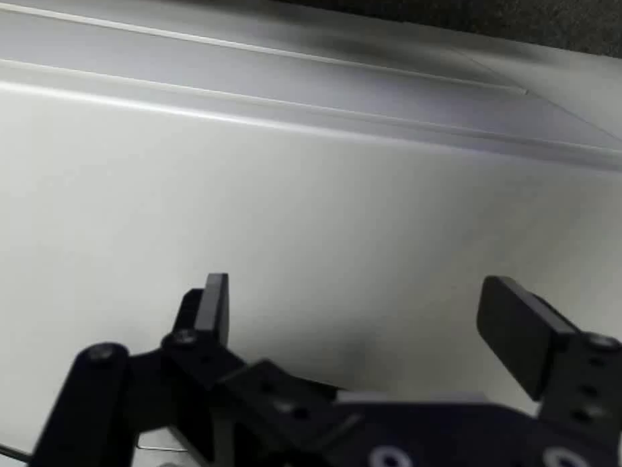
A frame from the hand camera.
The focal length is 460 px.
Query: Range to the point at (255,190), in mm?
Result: That's 306 mm.
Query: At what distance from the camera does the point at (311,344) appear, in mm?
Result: I'd say 391 mm.
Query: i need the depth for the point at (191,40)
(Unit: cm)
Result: Somewhere near 45.3 cm.
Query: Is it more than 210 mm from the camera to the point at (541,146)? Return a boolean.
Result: True
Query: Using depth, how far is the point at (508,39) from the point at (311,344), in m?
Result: It comes to 1.091 m.
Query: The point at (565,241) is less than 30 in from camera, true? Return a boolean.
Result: True
